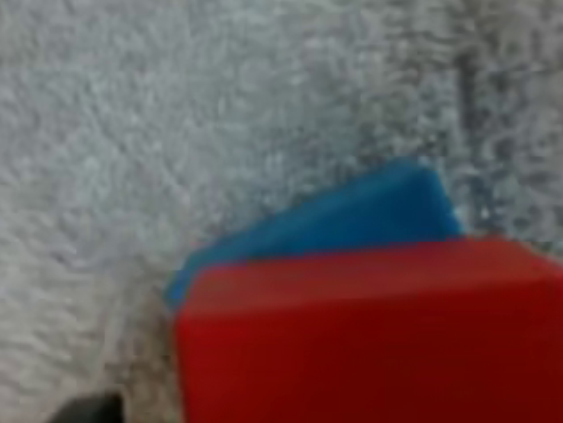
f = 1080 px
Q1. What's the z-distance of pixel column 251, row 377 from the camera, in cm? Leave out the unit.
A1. 10.7

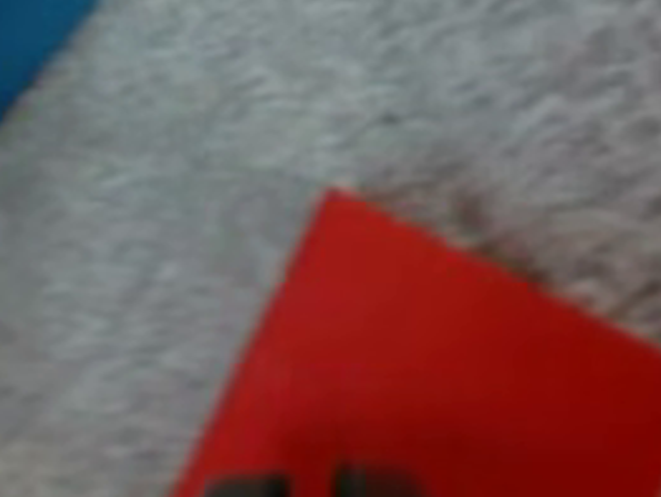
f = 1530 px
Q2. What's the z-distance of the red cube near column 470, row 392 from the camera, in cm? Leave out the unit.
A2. 13.2

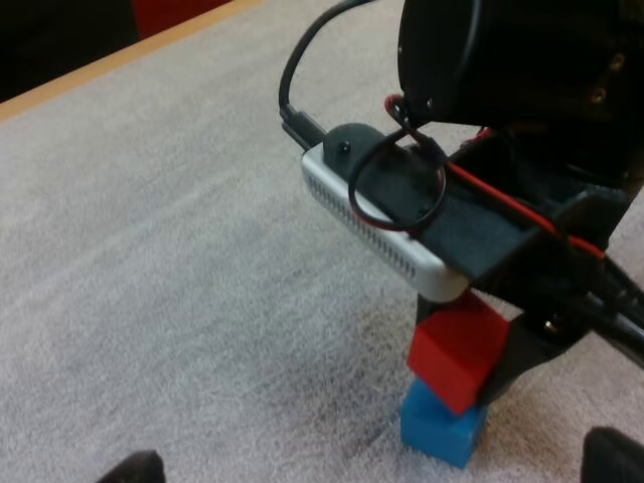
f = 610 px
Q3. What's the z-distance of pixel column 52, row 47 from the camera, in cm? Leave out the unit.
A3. 86.6

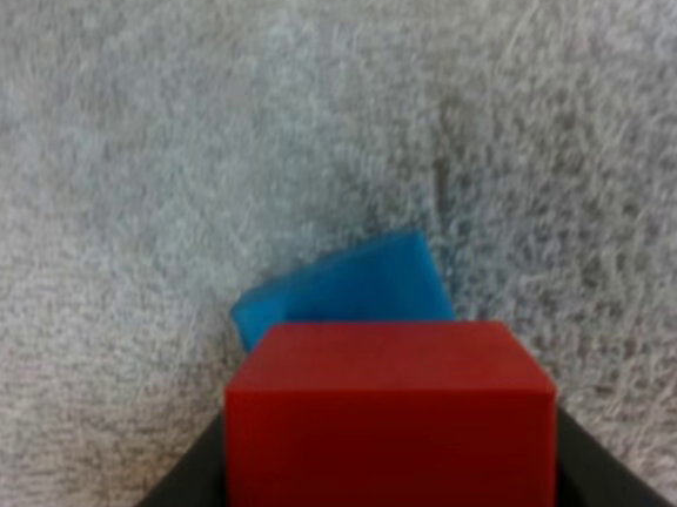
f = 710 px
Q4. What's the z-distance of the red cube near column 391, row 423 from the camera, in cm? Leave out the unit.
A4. 8.2

